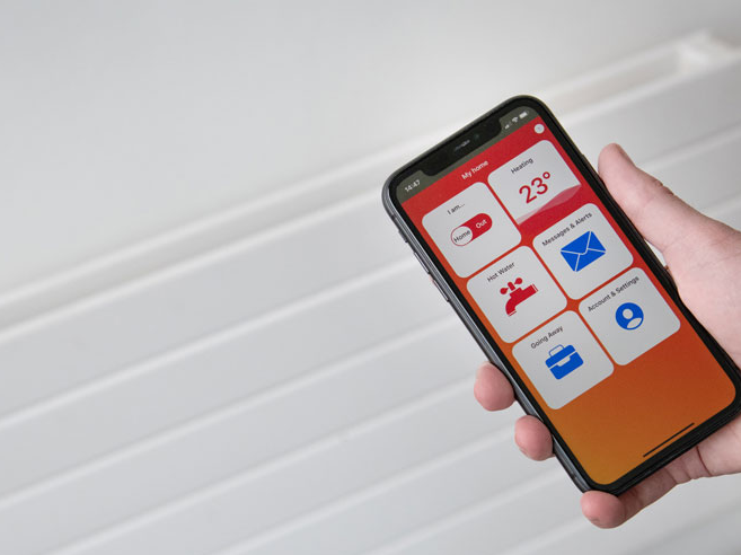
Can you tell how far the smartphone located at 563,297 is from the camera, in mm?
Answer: about 558 mm
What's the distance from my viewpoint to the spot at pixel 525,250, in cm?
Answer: about 55.7 cm
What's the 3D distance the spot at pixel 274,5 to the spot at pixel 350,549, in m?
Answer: about 0.249 m
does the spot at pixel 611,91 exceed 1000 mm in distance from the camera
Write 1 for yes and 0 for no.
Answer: 0
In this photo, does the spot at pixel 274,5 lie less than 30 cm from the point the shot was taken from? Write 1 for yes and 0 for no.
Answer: 0
